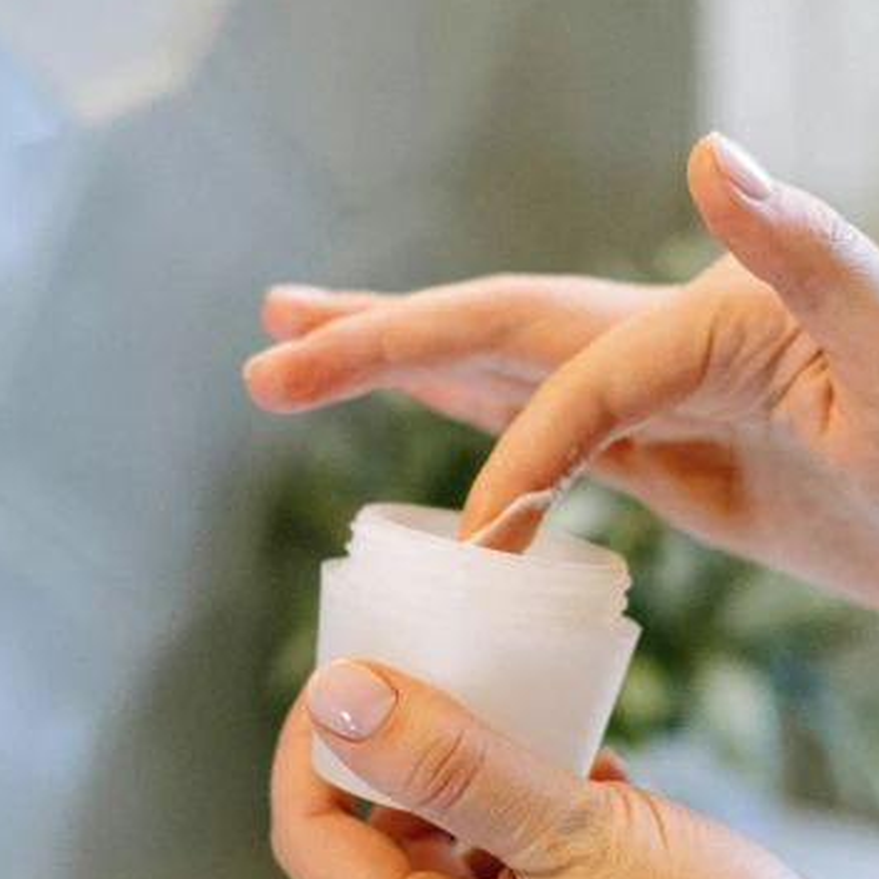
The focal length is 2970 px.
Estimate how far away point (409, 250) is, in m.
0.89
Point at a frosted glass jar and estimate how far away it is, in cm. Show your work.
Position in the image: (481, 628)
Endpoints: (322, 578), (623, 671)
Span in pixels = √((623 − 322)² + (671 − 578)²) = 315 px
Actual span ≈ 6.2 cm
Depth = focal length × actual span ÷ span in pixels = 2970 × 6.2 ÷ 315 = 58.5 cm
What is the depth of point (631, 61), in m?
0.96
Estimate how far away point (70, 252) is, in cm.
75.1
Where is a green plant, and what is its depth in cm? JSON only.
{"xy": [681, 601], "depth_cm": 86.2}
